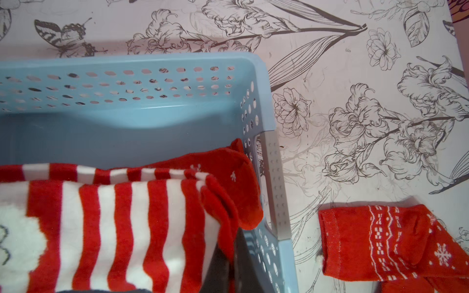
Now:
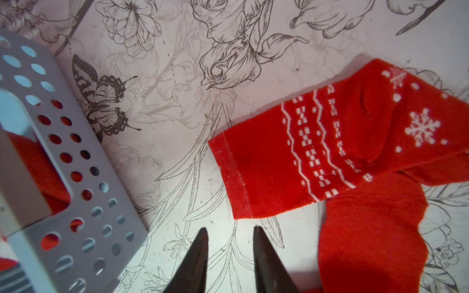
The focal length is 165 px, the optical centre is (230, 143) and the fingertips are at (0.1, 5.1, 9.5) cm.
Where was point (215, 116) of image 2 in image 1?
[325, 195]
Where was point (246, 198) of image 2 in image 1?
[339, 262]
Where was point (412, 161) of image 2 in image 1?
[437, 273]
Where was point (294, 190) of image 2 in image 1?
[367, 267]
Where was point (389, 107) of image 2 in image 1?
[426, 234]
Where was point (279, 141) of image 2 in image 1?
[365, 230]
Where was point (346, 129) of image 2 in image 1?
[402, 238]
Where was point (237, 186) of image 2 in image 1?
[335, 251]
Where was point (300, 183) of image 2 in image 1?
[370, 263]
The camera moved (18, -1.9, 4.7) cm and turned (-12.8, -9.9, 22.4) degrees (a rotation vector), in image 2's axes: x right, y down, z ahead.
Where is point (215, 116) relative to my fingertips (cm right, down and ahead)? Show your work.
In image 1: (325, 195)
Lens distortion: small
Corrected for the turn = (325, 195) rotated by (12.8, 9.9, -22.4) degrees = (372, 112)
Parallax in x = 372 − 215 = 157 px
Pixels from centre = 372 − 230 = 142 px
Depth = (focal length × move right − pixels from centre × move ahead) / parallax = (165 × 18 − 142 × 4.7) / 157 = (2970 − 667.4) / 157 = 2302.6 / 157 = 14.7 cm
Right of the camera ≈ -1.3 cm
Down from the camera ≈ -2.2 cm
Offset = (right, down, depth) − fingertips = (-1.3, -2.2, 14.7) − (0.1, 5.1, 9.5) = (-1.4, -7.3, 5.2) cm
Would closing now pinch that exact spot? no
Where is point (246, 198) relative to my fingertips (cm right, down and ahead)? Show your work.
In image 1: (339, 262)
Lens distortion: small
Corrected for the turn = (339, 262) rotated by (12.8, 9.9, -22.4) degrees = (405, 172)
Parallax in x = 405 − 246 = 159 px
Pixels from centre = 405 − 230 = 175 px
Depth = (focal length × move right − pixels from centre × move ahead) / parallax = (165 × 18 − 175 × 4.7) / 159 = (2970 − 822.5) / 159 = 2147.5 / 159 = 13.5 cm
Right of the camera ≈ 1.3 cm
Down from the camera ≈ 4.2 cm
Offset = (right, down, depth) − fingertips = (1.3, 4.2, 13.5) − (0.1, 5.1, 9.5) = (1.2, -0.9, 4.0) cm
Would closing now pinch that exact spot? no
